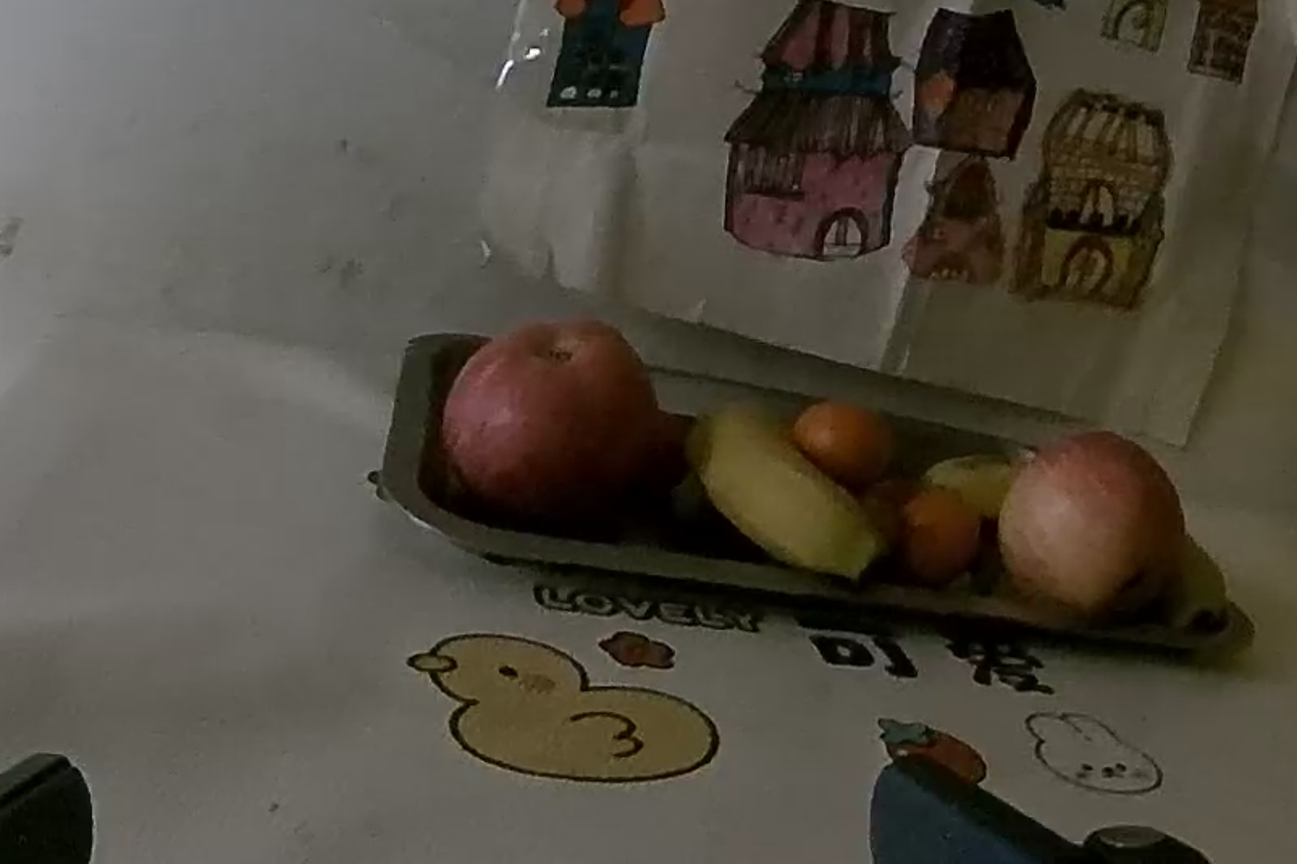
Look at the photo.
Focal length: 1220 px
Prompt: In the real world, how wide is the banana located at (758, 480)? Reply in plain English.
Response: Somewhere near 29 mm.

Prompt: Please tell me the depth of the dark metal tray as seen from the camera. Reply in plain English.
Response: Approximately 358 mm.

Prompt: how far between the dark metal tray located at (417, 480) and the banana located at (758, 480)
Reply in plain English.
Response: About 101 mm apart.

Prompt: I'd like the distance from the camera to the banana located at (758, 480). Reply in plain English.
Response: 357 mm from the camera.

